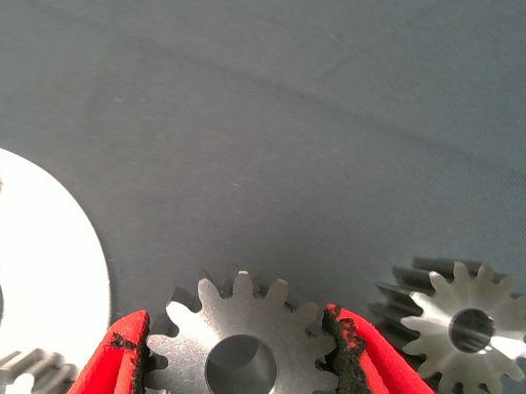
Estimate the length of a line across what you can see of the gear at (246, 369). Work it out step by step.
Actual size ≈ 3.3 cm
Edges: (165, 367), (326, 371)
Apparent size = sqrt((326 - 165)^2 + (371 - 367)^2) = 161 px
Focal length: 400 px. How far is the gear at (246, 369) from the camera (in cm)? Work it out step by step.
Depth = focal length * actual size / apparent size = 400 * 3.3 / 161 = 8.2 cm
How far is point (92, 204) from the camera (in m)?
0.165
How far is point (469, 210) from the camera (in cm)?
16.5
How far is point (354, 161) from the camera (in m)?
0.167
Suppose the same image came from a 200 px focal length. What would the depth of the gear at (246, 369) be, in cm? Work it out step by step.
Depth = focal length * actual size / apparent size = 200 * 3.3 / 161 = 4.1 cm
